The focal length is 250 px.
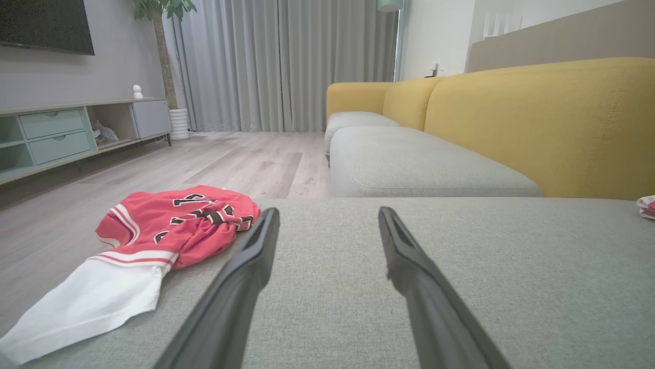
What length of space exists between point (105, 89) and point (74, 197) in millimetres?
1450

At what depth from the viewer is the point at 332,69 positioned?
3.536 metres

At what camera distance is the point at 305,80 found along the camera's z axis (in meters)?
3.579

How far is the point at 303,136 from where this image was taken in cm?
339.5

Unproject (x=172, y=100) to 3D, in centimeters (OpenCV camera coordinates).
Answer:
(-188.9, -116.0, 298.2)

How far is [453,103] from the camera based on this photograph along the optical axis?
1296 mm

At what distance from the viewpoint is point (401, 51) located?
319.9 centimetres

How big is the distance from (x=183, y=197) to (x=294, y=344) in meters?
0.282

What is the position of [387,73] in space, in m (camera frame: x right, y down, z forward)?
(0.855, -1.761, 3.562)

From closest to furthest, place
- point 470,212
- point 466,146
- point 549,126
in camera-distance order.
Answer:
point 470,212, point 549,126, point 466,146

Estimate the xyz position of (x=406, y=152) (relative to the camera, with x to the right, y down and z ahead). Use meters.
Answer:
(0.275, -0.148, 0.869)

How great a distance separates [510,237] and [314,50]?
3754 mm

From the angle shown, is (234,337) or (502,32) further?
(502,32)

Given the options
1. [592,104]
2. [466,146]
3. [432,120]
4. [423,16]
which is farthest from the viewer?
[423,16]

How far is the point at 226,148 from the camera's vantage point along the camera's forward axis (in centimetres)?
266.6

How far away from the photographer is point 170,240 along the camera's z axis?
0.916 ft

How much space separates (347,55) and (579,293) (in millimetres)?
3834

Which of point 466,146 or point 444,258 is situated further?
point 466,146

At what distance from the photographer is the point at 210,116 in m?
3.714

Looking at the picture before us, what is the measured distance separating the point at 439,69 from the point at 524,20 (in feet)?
2.262

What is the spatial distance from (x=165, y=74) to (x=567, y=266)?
3.679 metres

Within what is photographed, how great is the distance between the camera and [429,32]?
2.344 meters

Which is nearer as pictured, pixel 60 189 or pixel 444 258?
pixel 444 258
